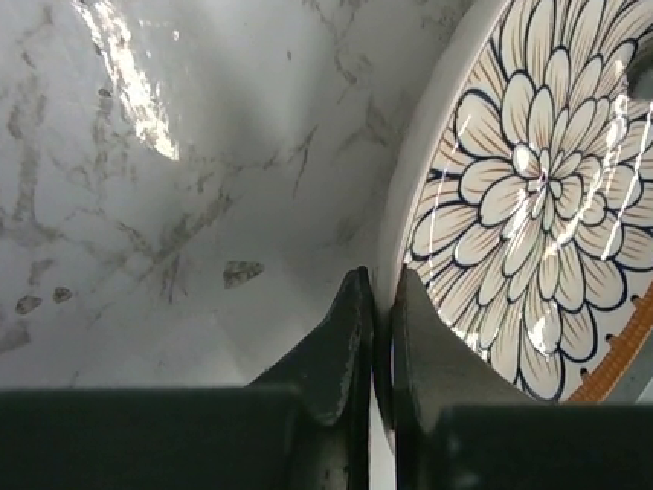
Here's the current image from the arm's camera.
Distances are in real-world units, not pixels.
Report the point-to-point distance between the spot at [238, 26] and the spot at [164, 229]. Reply in plain English. Answer: I'd say 4.1 cm.
Report the point-to-point distance between the spot at [153, 336] and the spot at [591, 6]. Reply in plain English. Answer: I'd say 15.3 cm.
Report the point-to-point distance between the spot at [356, 72] and the spot at [273, 177]. Reply in plain English. Answer: I'd say 3.1 cm.
depth of the spot at [153, 336]
Reply in plain English. Answer: Estimated at 12.8 cm.
Can you tell if the spot at [238, 26] is closer to the camera than the spot at [356, 72]? Answer: Yes.
Of the two, the spot at [591, 6] and the spot at [273, 177], which is closest to the camera? Reply in plain English. Answer: Pretty sure it's the spot at [273, 177].
